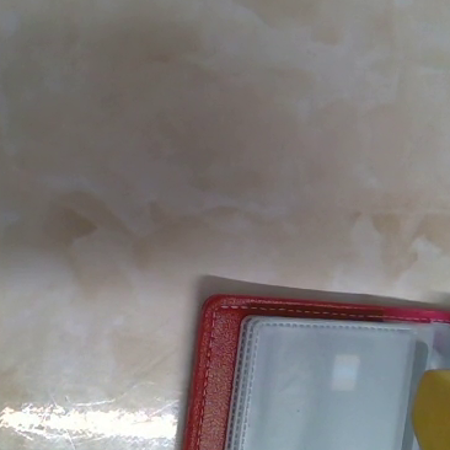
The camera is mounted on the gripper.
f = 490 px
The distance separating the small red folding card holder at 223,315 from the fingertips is 5.2 cm.
